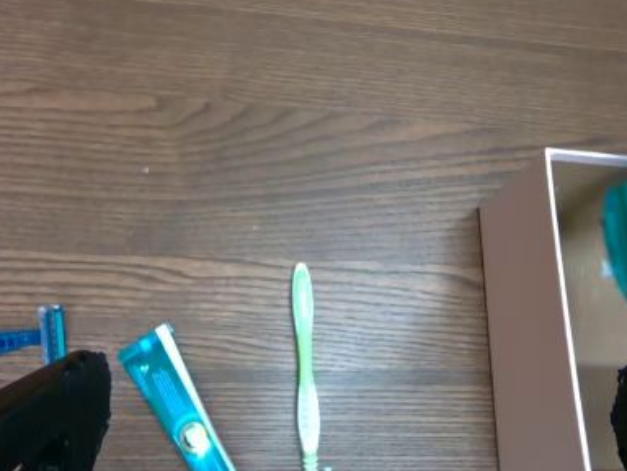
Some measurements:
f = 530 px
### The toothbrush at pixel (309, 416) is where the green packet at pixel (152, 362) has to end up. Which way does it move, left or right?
Right

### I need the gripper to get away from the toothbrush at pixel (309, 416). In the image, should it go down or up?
Up

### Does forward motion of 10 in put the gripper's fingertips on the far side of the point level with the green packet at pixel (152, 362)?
Yes

